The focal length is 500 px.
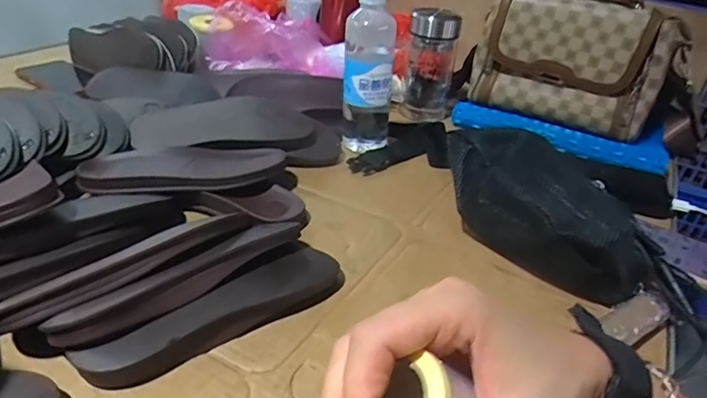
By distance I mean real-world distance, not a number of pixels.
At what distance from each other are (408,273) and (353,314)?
0.078m

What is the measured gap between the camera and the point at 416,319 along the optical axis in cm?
19.2

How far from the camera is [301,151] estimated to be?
62.7 cm

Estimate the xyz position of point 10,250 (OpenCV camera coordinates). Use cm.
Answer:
(-25.4, 3.8, 37.7)

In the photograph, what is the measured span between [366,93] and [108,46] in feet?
1.462

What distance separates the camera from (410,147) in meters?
0.692

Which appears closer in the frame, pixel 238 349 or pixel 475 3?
pixel 238 349

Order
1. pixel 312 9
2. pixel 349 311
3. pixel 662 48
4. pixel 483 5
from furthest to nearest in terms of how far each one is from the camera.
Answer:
pixel 312 9
pixel 483 5
pixel 662 48
pixel 349 311

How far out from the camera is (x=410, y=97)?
2.685 ft

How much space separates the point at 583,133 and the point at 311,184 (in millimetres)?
425

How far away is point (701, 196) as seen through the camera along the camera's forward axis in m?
1.357

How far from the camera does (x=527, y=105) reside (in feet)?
2.517

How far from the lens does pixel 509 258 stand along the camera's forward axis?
49.8 cm

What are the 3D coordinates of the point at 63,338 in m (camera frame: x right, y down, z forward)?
(-0.196, 0.094, 0.340)

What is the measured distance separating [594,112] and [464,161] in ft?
0.988

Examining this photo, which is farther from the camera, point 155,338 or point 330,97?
point 330,97

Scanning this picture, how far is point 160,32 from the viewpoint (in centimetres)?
76.3

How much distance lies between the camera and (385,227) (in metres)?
0.530

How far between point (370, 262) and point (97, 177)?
29.1 cm

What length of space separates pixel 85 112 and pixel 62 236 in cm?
21.3

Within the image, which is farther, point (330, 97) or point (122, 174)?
point (330, 97)

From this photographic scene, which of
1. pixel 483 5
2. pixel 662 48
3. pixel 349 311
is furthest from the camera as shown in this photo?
pixel 483 5

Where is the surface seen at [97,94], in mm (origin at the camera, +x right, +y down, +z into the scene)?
(-361, -146, 717)
